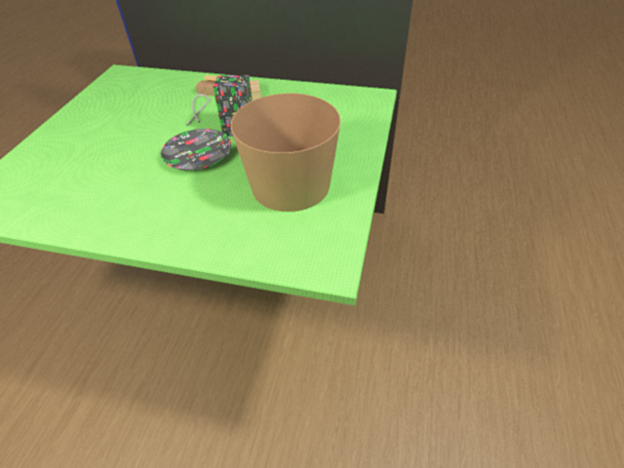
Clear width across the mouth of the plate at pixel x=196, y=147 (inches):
7.7
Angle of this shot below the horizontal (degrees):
46
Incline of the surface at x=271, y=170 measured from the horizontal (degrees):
83
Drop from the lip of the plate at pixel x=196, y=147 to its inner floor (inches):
0.8
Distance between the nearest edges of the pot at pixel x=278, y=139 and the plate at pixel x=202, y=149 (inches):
4.1
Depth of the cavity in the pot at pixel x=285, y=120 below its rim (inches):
7.5
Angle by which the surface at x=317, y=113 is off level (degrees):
83
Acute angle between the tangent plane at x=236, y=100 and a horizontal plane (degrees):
90
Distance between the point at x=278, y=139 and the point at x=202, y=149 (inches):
9.8
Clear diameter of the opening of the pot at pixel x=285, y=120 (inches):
9.9
